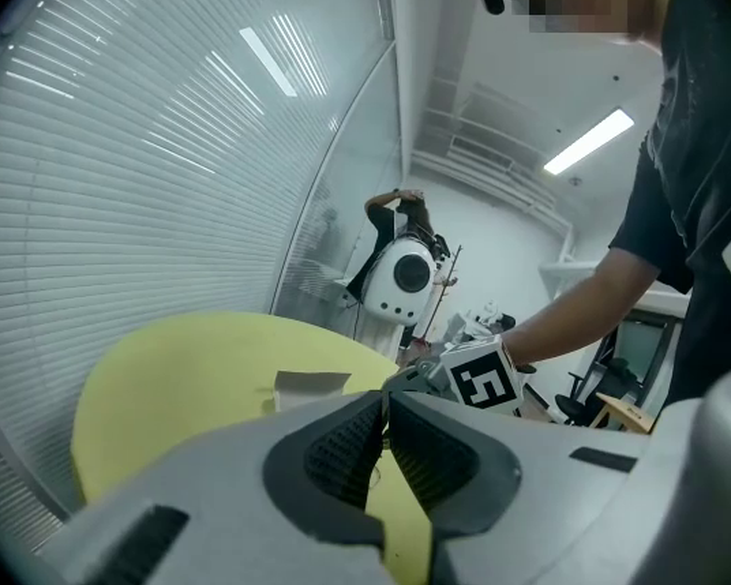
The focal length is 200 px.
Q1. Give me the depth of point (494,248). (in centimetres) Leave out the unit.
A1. 261.7

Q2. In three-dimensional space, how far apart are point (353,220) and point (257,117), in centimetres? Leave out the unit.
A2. 123.3

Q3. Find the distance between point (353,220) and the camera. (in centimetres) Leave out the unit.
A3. 168.6

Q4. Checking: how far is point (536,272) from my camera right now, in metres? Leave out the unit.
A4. 2.476

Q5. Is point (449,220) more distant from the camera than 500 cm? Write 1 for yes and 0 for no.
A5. 0

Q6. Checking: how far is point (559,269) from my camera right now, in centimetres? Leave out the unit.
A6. 205.5

